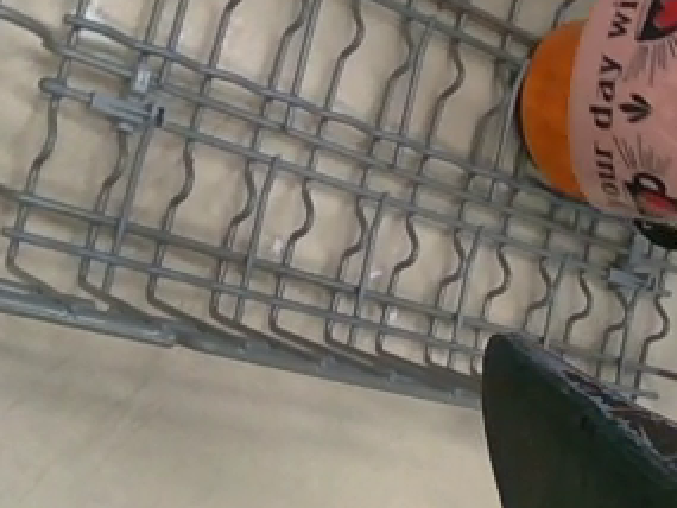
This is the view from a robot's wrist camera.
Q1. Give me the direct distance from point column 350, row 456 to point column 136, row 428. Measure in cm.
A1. 10.8 centimetres

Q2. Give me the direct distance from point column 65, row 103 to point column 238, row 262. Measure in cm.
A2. 9.9 centimetres

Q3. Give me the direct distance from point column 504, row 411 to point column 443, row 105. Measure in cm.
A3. 31.2 centimetres

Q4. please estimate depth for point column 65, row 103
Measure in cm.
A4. 34.8 centimetres

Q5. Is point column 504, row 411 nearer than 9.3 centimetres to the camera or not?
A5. nope

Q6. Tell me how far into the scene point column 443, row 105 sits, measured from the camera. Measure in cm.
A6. 43.6 centimetres

